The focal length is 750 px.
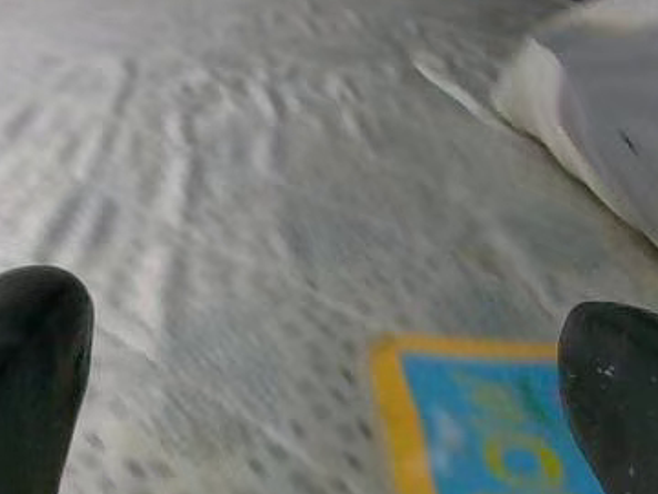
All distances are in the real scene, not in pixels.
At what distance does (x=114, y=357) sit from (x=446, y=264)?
0.208 meters

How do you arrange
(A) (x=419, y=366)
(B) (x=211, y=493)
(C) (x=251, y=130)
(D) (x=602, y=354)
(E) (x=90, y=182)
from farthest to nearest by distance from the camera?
1. (C) (x=251, y=130)
2. (E) (x=90, y=182)
3. (A) (x=419, y=366)
4. (B) (x=211, y=493)
5. (D) (x=602, y=354)

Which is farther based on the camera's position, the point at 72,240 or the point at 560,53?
the point at 560,53

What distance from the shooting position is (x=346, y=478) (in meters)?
0.293

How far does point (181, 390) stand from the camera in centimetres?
33.2

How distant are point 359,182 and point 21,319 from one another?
48.0 cm

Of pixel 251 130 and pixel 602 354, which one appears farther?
pixel 251 130

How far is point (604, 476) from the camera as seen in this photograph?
9.5cm

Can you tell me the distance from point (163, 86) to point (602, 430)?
0.680 m

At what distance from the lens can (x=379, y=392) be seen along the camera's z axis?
13.37 inches

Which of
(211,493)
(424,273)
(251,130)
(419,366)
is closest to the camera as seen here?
(211,493)

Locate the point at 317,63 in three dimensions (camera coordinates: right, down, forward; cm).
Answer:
(-1.4, -20.2, 82.8)

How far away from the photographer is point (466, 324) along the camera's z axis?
398 millimetres

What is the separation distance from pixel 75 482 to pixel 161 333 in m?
0.102

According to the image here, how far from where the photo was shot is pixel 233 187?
20.94 inches

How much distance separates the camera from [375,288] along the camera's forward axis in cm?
42.4

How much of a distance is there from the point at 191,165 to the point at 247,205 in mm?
80

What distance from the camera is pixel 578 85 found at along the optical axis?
0.551 metres

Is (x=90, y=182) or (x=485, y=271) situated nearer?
(x=485, y=271)

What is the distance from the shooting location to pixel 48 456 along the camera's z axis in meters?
0.085

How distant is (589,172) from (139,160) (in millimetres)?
328

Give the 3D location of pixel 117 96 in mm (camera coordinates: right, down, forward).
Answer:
(-198, -141, 691)

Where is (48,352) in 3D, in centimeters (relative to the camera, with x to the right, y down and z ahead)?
(-3.2, 1.2, 8.3)
